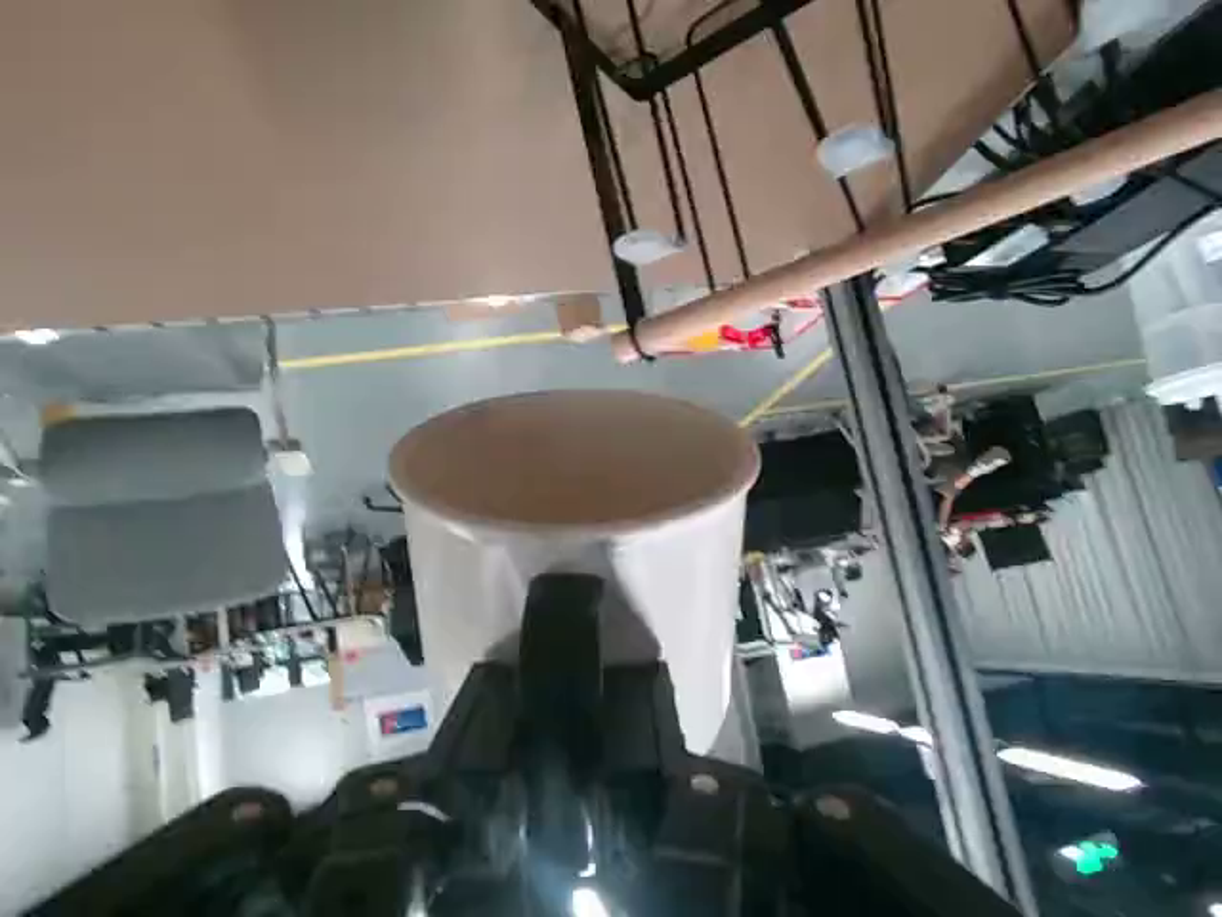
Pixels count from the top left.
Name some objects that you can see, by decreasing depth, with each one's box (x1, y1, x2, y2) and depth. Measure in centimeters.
green exit sign: [1058, 837, 1119, 875]; 345.8 cm
gray office chair: [40, 409, 288, 627]; 153.9 cm
white trash bin: [1128, 214, 1222, 409]; 72.1 cm
metal post: [827, 277, 1037, 917]; 60.4 cm
black wire rack: [531, 0, 1050, 329]; 39.8 cm
wooden rod: [611, 90, 1222, 363]; 22.3 cm

